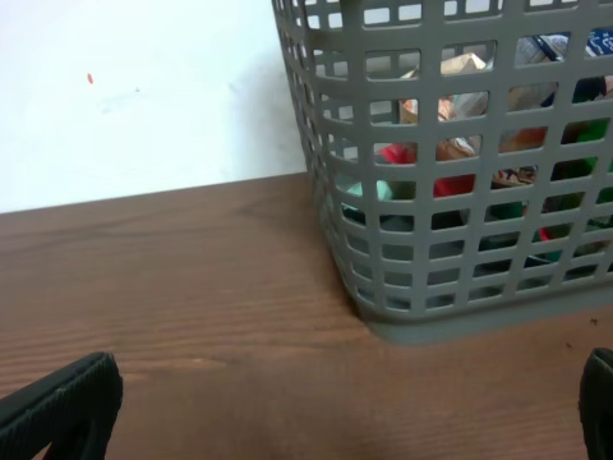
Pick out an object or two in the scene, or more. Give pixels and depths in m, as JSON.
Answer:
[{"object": "white wall", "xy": [97, 104], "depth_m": 0.546}]

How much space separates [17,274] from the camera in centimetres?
46.2

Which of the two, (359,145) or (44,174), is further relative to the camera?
(44,174)

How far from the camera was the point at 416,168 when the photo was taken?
0.719ft

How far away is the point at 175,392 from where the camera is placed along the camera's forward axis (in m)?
0.302

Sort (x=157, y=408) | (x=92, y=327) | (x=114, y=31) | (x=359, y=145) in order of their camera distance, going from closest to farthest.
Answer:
1. (x=359, y=145)
2. (x=157, y=408)
3. (x=92, y=327)
4. (x=114, y=31)

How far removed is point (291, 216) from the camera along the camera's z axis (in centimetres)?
51.2

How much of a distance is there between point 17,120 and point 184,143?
21.1 cm

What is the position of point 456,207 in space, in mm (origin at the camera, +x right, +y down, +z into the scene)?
(87, -13, 237)

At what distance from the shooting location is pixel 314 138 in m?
0.271

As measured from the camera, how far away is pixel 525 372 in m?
0.286

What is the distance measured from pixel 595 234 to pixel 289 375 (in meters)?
0.233

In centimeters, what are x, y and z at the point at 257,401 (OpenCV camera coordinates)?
(-3.4, 12.0, 29.0)

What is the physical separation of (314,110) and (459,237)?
4.52 inches

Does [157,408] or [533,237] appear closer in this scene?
[533,237]

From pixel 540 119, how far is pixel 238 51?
419 millimetres

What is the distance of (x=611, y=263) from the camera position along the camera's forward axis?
0.295 m

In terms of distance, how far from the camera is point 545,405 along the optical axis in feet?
0.862
